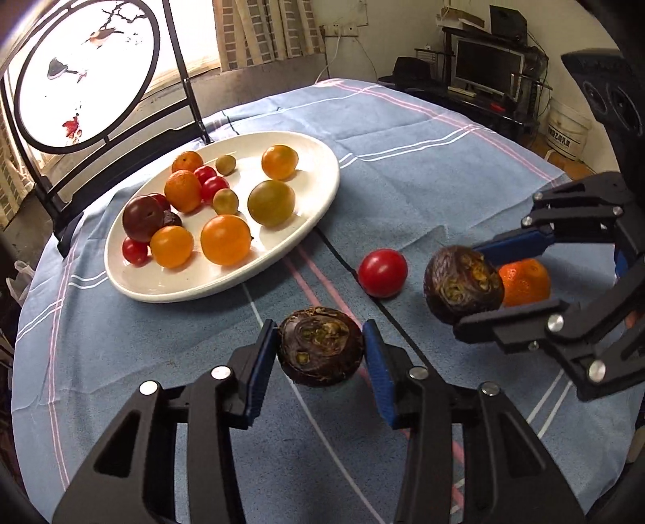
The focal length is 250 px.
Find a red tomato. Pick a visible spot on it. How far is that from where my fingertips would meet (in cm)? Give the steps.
Where the fingertips would meet: at (318, 329), depth ≈ 13.1 cm
Red tomato: at (382, 273), depth ≈ 14.3 cm
Ahead = object depth - fingertip depth = 14.3 - 13.1 = 1.2 cm
Right of the fingertips ≈ 3.8 cm
Down from the fingertips ≈ -3.0 cm
Distance = √(ahead² + right² + down²) = √(1.2² + 3.8² + (-3.0)²) = 5.0 cm
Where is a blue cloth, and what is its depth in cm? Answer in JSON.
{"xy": [423, 169], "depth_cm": 25.0}
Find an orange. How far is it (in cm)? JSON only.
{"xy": [523, 282], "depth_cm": 11.7}
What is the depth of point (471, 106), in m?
0.704
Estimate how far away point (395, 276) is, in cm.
14.3
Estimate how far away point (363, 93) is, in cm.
47.1
